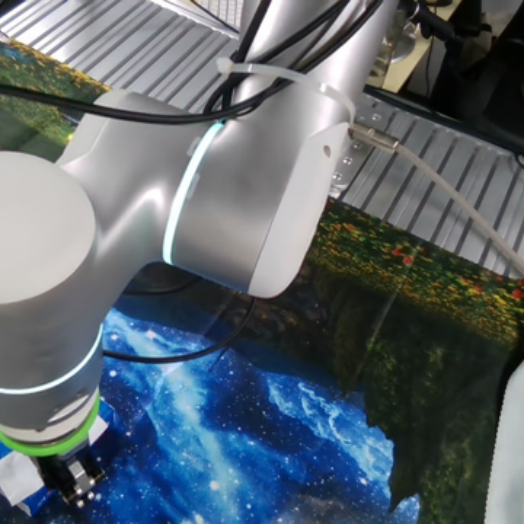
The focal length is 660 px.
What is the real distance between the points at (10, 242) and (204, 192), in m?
0.14
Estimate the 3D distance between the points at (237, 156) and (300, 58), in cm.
7.3
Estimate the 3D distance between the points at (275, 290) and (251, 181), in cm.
7.1
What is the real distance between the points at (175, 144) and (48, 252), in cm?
13.0
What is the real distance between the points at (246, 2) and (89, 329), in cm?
24.2
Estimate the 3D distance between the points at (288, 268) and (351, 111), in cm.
11.4
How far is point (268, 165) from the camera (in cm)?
40.2
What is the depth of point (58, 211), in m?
0.31
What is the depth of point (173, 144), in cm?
40.3
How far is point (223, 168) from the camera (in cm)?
40.1
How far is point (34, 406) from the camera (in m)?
0.43
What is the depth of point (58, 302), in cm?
34.1
